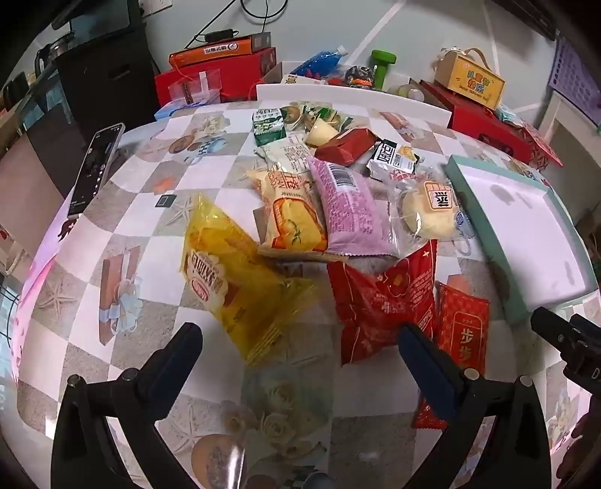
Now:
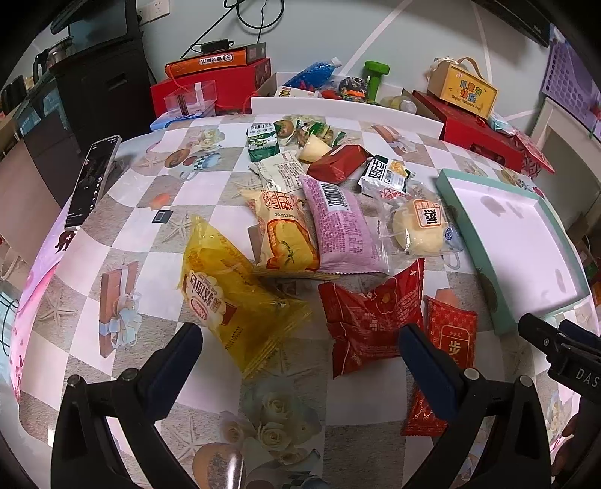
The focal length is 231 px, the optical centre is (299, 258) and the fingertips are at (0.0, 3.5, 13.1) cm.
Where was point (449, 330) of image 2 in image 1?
[462, 317]
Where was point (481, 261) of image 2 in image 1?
[493, 249]
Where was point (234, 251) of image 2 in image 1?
[238, 230]
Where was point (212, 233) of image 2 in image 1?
[215, 213]
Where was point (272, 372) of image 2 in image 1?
[276, 359]
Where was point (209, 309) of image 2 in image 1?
[211, 290]
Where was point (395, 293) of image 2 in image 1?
[407, 275]
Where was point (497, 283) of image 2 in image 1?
[509, 272]
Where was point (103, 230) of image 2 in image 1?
[105, 215]
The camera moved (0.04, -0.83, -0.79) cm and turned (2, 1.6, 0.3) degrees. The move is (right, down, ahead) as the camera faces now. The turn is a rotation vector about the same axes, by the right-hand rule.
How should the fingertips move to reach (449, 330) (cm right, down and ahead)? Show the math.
Match in image 1: (462, 317)
Lens distortion: too large to triangulate
Depth by eye ≈ 15.3 cm
Right of the camera ≈ 12.3 cm
Down from the camera ≈ 5.9 cm
From the fingertips = (right, down, depth) − fingertips = (12.3, 5.9, 15.3) − (0.0, 3.5, 13.1) = (12.3, 2.4, 2.2) cm
Would the fingertips close on that exact spot? no
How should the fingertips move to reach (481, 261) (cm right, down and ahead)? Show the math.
Match in image 1: (493, 249)
Lens distortion: too large to triangulate
Depth by eye ≈ 18.8 cm
Right of the camera ≈ 19.2 cm
Down from the camera ≈ 0.3 cm
From the fingertips = (right, down, depth) − fingertips = (19.2, 0.3, 18.8) − (0.0, 3.5, 13.1) = (19.2, -3.2, 5.7) cm
Would the fingertips close on that exact spot? no
